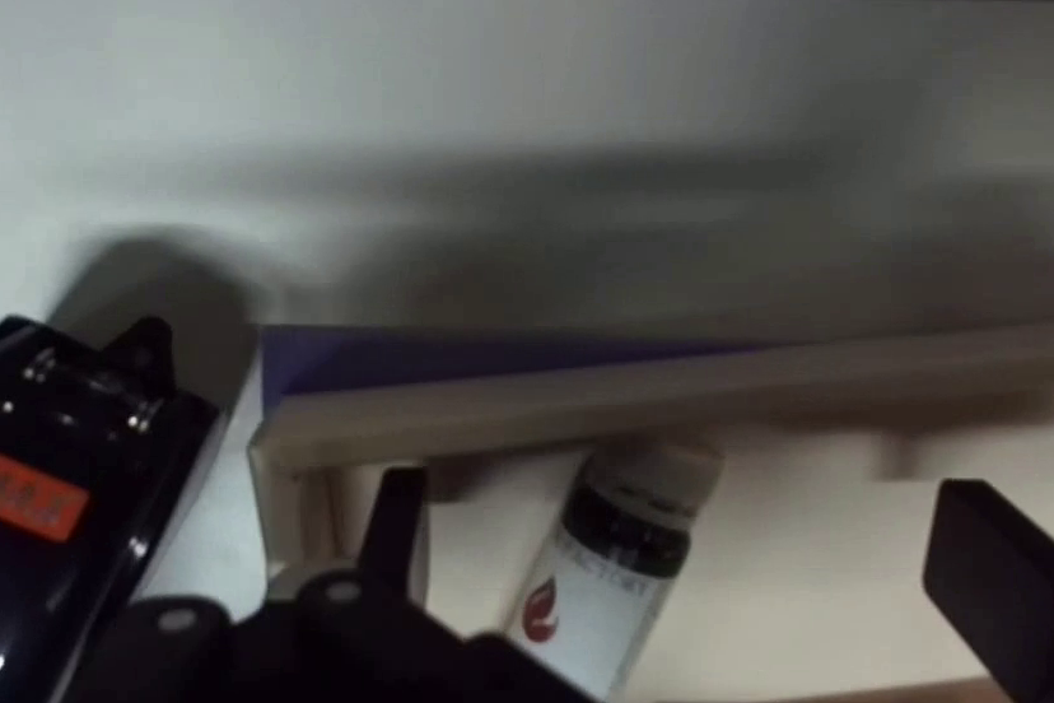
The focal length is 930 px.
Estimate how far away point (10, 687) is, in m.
0.13
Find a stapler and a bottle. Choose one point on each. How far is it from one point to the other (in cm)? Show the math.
Stapler: pixel (8, 575), depth ≈ 12.6 cm
Bottle: pixel (593, 606), depth ≈ 16.3 cm
Offset across the image ≈ 8.3 cm
Depth offset = 16.3 - 12.6 = 3.7 cm
Straight-line distance = √(offset across the image² + depth offset²) = √(8.3² + 3.7²) = 9.1 cm
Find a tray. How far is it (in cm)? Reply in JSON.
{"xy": [555, 410], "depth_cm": 15.7}
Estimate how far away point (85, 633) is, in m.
0.13
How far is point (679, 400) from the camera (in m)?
0.16
